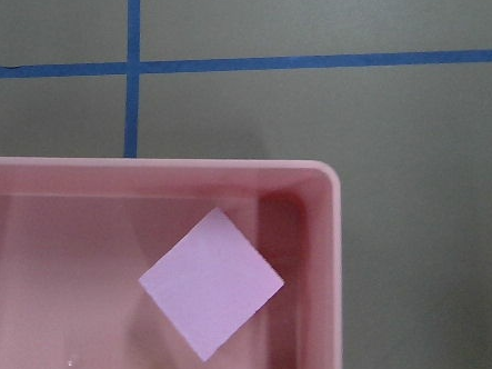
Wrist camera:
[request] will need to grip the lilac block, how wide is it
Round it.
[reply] For the lilac block, the width is 0.06 m.
